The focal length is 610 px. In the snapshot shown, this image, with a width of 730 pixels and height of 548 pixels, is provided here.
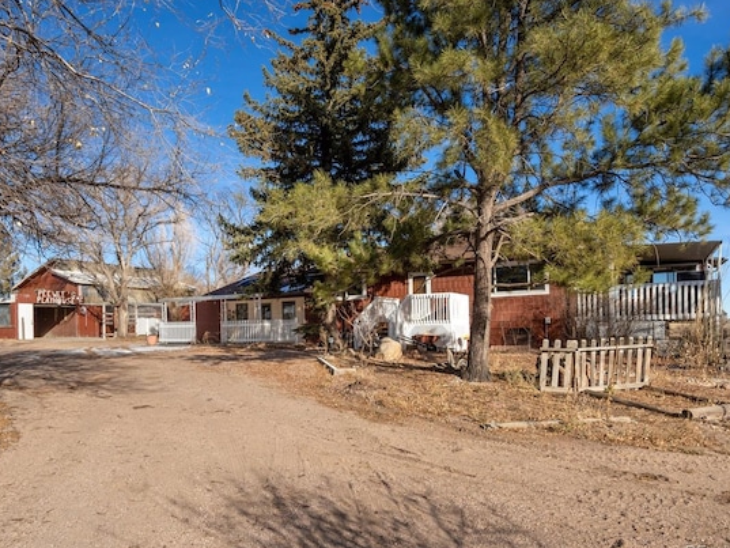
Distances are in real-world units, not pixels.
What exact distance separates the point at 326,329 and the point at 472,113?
461 inches

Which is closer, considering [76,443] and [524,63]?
[76,443]

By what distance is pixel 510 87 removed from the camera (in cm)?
1128

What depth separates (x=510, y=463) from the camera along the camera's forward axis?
20.8 ft

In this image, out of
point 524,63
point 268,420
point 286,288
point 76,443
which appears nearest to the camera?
point 76,443

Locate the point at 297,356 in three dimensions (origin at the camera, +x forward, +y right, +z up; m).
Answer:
(18.62, -2.08, -2.53)

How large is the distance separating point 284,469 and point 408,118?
6.51m

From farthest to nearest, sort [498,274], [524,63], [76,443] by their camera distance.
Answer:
1. [498,274]
2. [524,63]
3. [76,443]

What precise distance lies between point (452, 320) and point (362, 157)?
593 cm

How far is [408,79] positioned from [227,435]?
7.29 metres

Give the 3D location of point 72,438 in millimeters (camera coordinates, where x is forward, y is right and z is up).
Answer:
(7587, -3690, -2077)

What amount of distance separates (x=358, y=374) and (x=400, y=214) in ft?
12.2

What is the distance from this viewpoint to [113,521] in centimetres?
456

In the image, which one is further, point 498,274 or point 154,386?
point 498,274

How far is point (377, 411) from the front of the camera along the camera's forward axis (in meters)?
9.60

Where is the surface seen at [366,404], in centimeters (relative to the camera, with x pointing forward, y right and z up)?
(1024, 2, -218)

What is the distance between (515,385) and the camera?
454 inches

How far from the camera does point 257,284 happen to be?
70.9ft

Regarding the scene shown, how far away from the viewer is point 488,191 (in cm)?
1185

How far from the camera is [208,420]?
28.8 ft

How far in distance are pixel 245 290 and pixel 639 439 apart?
1735 cm

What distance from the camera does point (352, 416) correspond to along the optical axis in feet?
30.1
